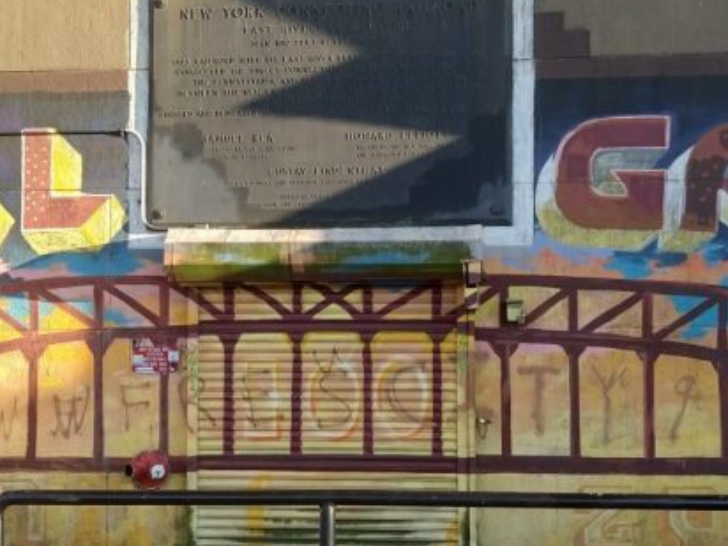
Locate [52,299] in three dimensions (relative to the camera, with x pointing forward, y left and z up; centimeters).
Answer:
(1093, 251, -22)

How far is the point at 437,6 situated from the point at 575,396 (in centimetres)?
325

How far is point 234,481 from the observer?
10.6 meters

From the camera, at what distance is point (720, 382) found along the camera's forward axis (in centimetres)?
1023

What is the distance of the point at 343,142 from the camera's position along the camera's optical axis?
35.1ft

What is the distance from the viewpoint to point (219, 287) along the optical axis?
35.2 ft

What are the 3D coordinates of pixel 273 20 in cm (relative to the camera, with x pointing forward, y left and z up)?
(1088, 73, 202)

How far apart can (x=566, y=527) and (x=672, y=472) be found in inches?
36.1

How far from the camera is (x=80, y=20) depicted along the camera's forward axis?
11.1 metres

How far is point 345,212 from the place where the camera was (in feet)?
34.9

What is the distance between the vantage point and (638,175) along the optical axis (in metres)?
10.4

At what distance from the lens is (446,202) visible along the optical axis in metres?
10.5

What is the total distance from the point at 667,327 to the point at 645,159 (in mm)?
1307

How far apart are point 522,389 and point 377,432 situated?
1180 mm

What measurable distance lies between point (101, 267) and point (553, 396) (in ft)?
12.3

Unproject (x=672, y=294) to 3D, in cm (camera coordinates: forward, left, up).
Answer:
(1031, -237, -17)

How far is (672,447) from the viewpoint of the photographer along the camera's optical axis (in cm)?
1026

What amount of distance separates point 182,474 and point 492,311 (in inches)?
109
